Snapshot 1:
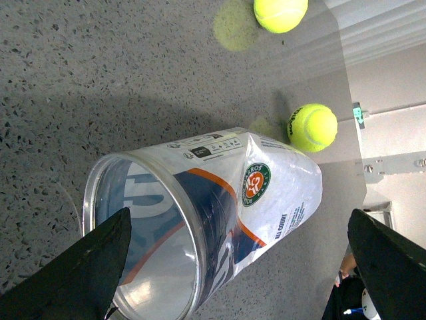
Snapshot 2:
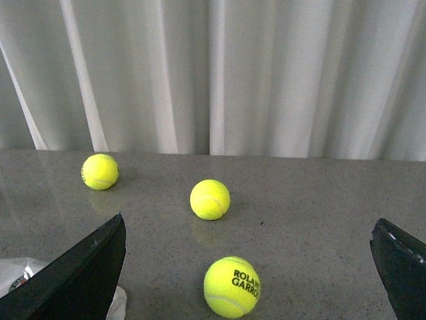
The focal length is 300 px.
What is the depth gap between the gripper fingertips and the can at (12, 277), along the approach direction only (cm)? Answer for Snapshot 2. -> Roughly 13.2 cm ahead of the tips.
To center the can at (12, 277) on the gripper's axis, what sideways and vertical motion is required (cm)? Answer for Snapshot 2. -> Just 23.2 cm to the left and 19.8 cm down.
